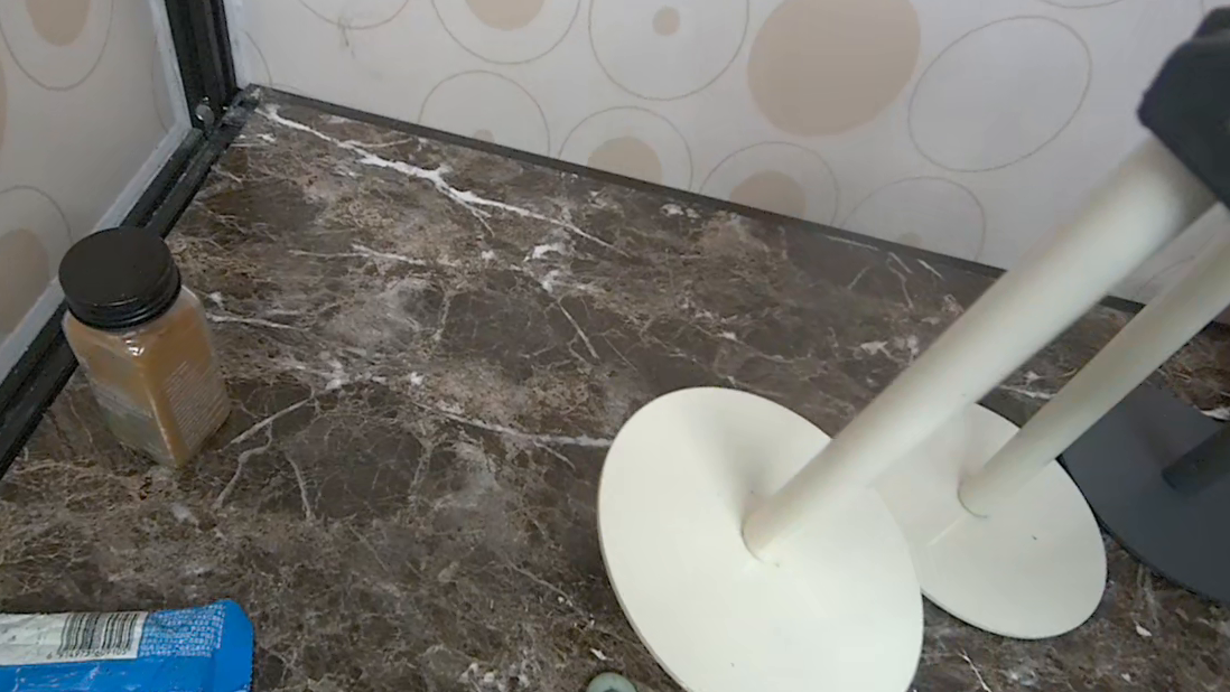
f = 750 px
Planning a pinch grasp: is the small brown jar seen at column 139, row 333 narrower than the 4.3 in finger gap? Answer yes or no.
Yes.

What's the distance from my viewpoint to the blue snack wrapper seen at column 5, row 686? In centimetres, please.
Approx. 28.9 cm.

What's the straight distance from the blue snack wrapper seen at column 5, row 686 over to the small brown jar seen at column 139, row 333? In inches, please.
Approx. 5.4 in.

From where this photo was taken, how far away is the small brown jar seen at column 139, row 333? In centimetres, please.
Approx. 30.5 cm.

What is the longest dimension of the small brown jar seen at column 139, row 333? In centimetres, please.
Approx. 10.7 cm.

